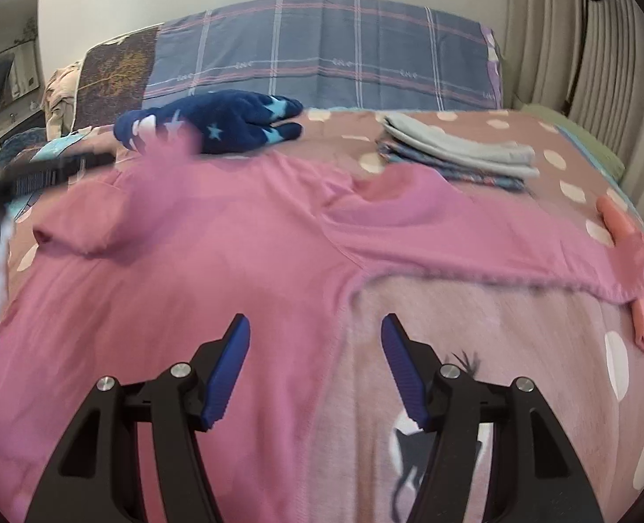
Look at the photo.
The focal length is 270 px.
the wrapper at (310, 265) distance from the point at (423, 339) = Not in the image.
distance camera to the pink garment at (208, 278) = 0.206m.
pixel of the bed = (512, 322)
